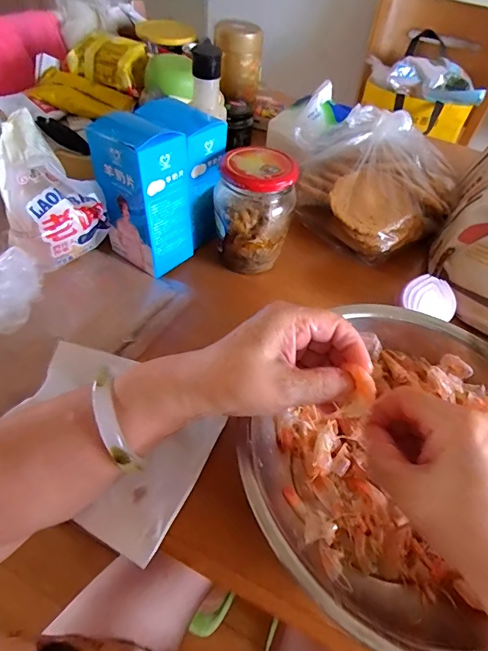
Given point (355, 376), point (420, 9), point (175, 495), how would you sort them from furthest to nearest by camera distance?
point (420, 9), point (175, 495), point (355, 376)

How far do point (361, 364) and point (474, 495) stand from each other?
92 millimetres

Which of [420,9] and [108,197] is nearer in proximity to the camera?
[108,197]

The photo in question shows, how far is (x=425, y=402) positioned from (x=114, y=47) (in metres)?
0.594

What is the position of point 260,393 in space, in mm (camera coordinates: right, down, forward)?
(10, 42, 257)

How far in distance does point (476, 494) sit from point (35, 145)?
1.450ft

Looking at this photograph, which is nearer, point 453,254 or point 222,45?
point 453,254

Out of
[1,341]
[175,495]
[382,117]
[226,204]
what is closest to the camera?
[175,495]

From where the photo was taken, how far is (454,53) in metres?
1.096

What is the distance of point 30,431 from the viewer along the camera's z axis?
11.21 inches

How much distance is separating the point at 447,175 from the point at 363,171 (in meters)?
0.129

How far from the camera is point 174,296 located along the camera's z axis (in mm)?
459

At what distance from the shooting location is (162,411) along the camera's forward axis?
272 millimetres

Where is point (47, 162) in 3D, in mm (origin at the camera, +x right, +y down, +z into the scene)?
(-181, -150, 371)

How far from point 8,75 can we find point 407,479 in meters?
0.764

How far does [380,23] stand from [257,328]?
1.208 metres

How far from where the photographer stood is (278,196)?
418 millimetres

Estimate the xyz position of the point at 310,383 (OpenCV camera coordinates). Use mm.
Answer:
(42, 35, 255)

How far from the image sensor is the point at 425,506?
0.744ft

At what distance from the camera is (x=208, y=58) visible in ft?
1.349

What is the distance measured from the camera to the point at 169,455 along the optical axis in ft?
1.146

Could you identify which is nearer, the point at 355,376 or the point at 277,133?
the point at 355,376

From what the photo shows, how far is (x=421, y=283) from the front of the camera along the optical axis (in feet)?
1.467
